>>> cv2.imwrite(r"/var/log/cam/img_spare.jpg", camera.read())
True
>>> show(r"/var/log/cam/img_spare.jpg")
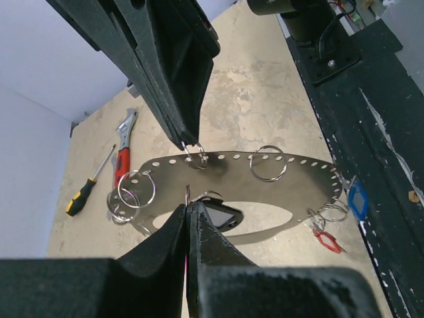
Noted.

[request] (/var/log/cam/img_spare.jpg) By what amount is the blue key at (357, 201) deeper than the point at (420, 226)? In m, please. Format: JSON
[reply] {"value_m": 0.042}
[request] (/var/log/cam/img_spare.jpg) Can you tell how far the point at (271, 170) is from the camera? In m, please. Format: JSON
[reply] {"value_m": 0.161}
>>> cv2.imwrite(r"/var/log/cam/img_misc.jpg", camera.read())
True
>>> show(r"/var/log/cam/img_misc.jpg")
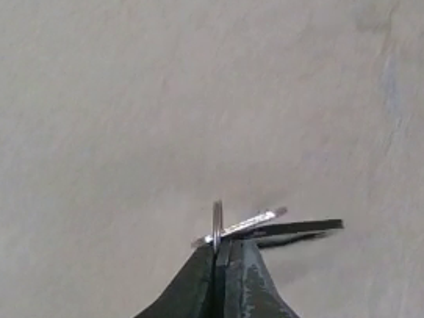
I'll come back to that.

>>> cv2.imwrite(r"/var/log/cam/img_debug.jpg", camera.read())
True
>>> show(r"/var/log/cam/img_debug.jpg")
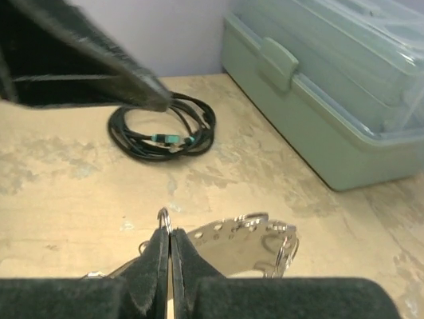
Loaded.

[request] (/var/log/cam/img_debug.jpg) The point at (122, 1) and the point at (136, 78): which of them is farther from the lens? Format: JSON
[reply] {"value": "point at (122, 1)"}
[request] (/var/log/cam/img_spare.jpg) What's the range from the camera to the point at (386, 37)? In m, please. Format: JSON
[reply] {"value_m": 0.370}
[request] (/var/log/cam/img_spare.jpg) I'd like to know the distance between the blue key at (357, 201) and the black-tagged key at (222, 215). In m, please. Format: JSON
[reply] {"value_m": 0.219}
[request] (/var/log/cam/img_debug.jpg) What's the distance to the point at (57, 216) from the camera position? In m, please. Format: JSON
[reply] {"value_m": 0.398}
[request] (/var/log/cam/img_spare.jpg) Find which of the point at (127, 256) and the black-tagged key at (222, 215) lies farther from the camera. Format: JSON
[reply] {"value": "black-tagged key at (222, 215)"}
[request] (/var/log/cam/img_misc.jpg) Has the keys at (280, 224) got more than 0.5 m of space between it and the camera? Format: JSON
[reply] {"value": false}
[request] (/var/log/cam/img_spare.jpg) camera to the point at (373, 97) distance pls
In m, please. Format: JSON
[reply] {"value_m": 0.350}
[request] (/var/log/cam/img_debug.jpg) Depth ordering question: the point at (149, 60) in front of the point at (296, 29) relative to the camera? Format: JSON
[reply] {"value": false}
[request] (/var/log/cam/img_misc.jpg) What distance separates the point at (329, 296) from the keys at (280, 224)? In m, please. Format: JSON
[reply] {"value_m": 0.028}
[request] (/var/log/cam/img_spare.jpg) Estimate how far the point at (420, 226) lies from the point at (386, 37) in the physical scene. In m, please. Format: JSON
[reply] {"value_m": 0.242}
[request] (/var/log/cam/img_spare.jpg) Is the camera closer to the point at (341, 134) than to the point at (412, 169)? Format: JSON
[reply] {"value": false}
